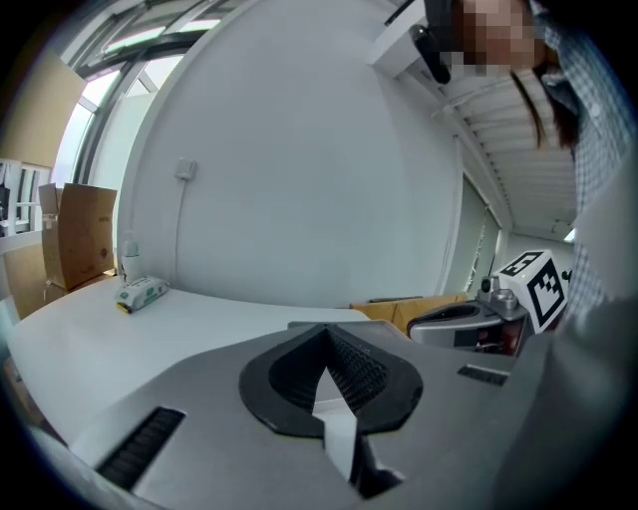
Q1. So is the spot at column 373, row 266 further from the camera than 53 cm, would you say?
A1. Yes.

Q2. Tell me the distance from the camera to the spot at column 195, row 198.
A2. 51.0 cm.

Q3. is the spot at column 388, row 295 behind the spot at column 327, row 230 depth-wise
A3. Yes.

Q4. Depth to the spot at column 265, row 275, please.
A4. 67.0 cm.

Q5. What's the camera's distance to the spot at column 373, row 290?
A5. 90.0 cm.

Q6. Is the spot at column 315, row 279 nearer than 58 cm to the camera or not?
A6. No.

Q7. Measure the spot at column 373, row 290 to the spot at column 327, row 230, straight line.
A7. 48.6 cm.

